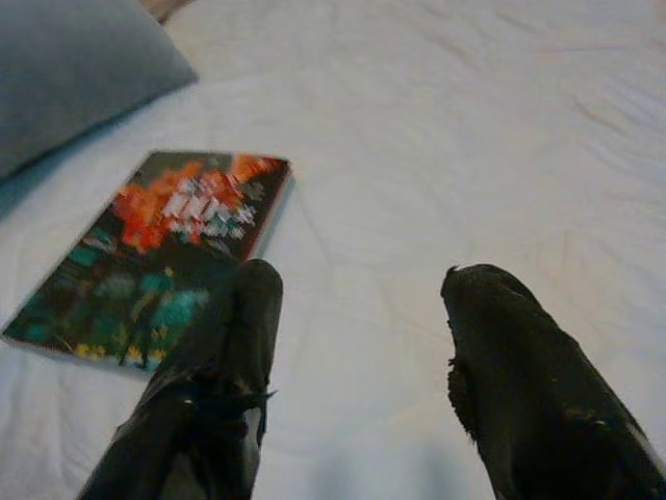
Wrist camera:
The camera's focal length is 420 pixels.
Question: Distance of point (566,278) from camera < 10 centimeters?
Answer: nope

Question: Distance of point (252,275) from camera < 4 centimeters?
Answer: nope

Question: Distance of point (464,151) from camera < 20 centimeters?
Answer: nope

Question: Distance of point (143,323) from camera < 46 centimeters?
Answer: yep

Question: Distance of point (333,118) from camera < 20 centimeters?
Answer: nope

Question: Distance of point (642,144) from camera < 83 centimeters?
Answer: yep

